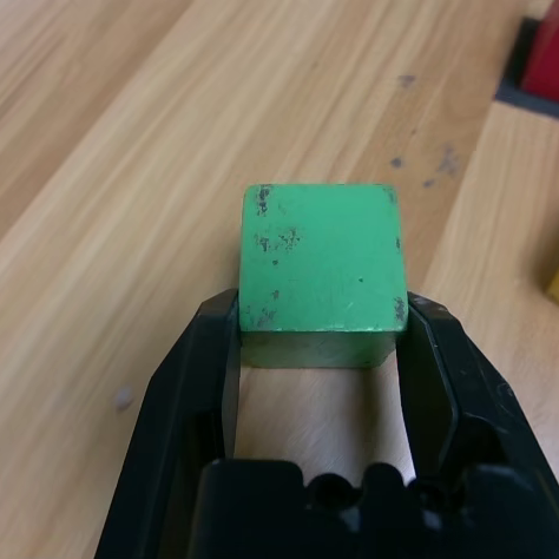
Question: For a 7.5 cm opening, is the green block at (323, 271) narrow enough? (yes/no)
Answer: yes

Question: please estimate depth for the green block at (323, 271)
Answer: approx. 10.5 cm

